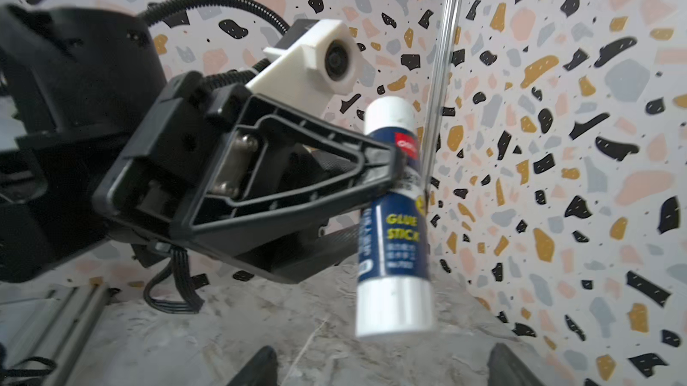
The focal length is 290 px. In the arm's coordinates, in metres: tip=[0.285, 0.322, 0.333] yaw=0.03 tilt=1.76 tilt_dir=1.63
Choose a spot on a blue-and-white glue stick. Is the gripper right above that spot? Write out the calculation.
Blue-and-white glue stick: at (394, 291)
Spot straight below the gripper: (380, 360)
Gap right in the image: about 0.001 m
Gap up in the image: about -0.002 m
Image right, in the arm's axes = (cos(yaw), sin(yaw)) = (cos(0.03), sin(0.03)) = (1.000, 0.030)
Image up, in the arm's axes = (-sin(yaw), cos(yaw)) = (-0.030, 1.000)
Move = gap right * image right + gap up * image up = 0.001 * (1.000, 0.030) + (-0.002) * (-0.030, 1.000) = (0.001, -0.002) m
Goal = tip + move = (0.285, 0.322) + (0.001, -0.002) = (0.286, 0.320) m
Length of the move = sqrt(0.001^2 + (-0.002)^2) = 0.002 m
Lined up (within 0.02 m)? 0.002 < 0.02, so yes
